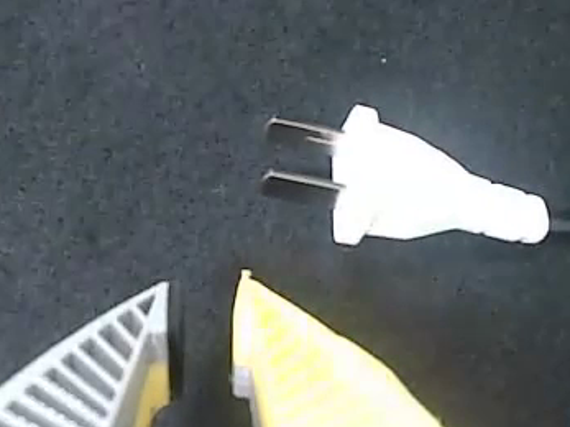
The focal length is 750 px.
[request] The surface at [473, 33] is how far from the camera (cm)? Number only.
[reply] 15.0
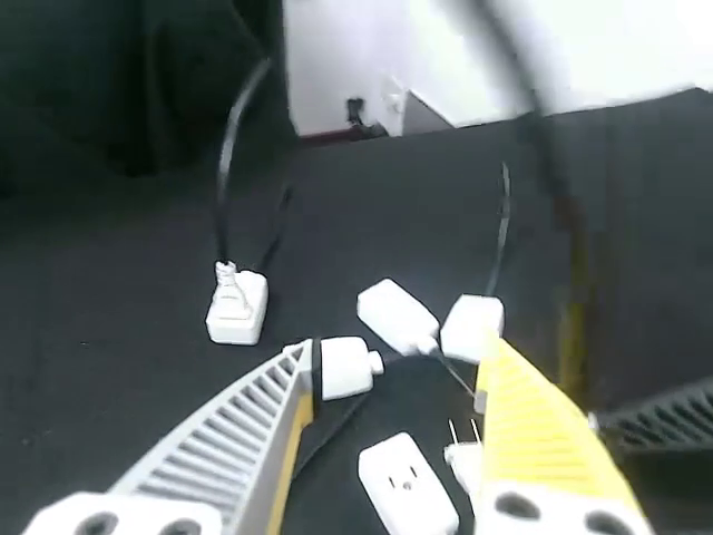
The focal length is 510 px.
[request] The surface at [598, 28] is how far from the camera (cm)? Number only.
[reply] 71.2
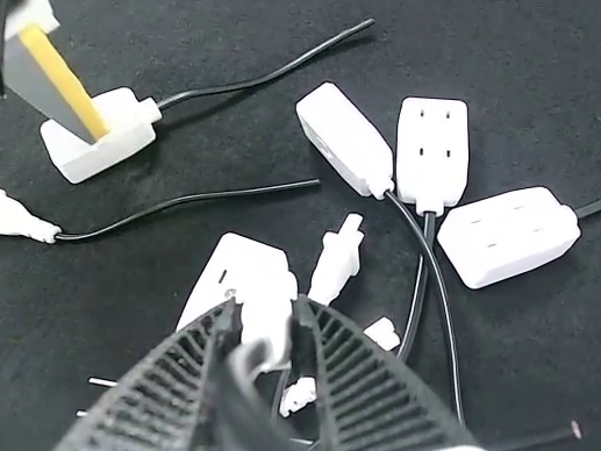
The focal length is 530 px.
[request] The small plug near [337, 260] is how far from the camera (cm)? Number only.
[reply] 20.6
